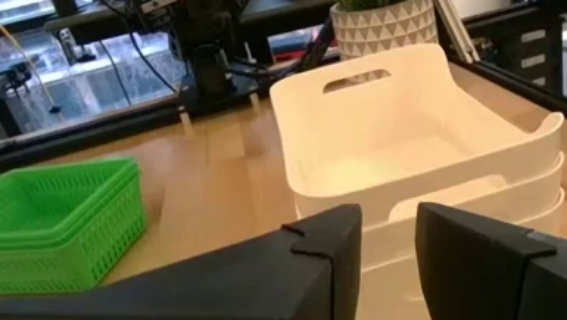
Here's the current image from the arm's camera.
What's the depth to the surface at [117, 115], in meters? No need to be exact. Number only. 0.80
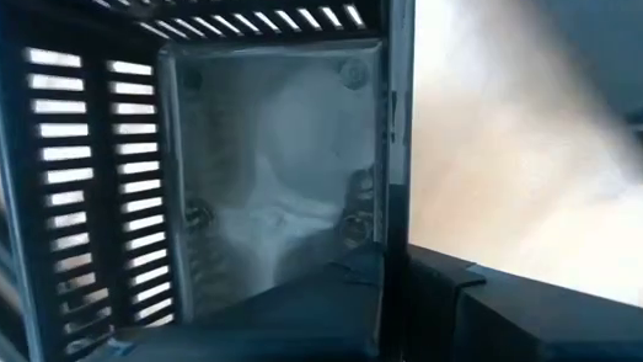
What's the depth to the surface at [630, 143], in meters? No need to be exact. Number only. 0.16
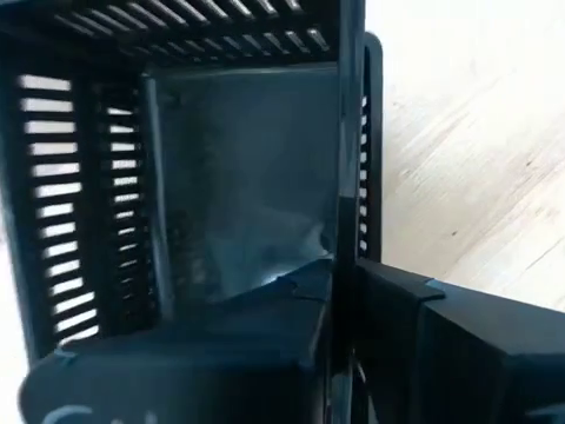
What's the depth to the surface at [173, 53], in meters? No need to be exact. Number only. 0.17
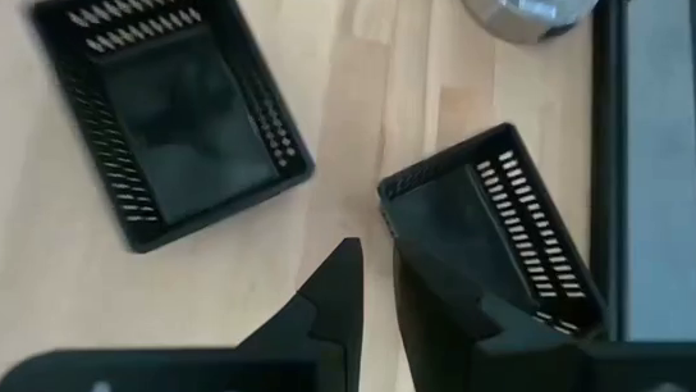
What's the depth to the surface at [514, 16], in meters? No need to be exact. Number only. 0.34
